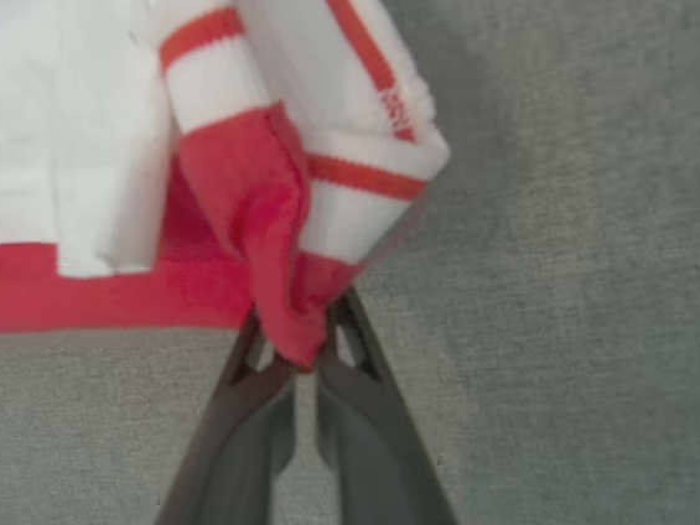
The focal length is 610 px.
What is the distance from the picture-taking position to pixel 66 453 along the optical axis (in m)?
0.203

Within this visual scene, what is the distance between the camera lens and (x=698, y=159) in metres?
0.125

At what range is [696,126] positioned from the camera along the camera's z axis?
124mm

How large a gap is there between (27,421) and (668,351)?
0.648 ft

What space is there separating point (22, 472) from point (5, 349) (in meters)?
0.049

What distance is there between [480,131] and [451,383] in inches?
2.34

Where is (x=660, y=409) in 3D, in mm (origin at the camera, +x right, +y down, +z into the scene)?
(65, 31, 137)

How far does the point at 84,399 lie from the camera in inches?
7.62

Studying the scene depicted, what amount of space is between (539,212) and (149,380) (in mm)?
121

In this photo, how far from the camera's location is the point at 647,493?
14.3 centimetres

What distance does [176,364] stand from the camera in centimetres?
17.7

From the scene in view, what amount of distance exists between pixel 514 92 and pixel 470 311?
0.050 m

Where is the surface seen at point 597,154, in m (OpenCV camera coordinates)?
(0.050, -0.022, 0.131)

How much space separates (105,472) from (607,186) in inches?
6.82

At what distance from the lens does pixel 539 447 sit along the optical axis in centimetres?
14.8

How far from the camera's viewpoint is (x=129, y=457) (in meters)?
0.193

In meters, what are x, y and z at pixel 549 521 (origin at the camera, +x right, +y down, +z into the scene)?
(0.046, 0.061, 0.152)

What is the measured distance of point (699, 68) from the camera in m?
0.122
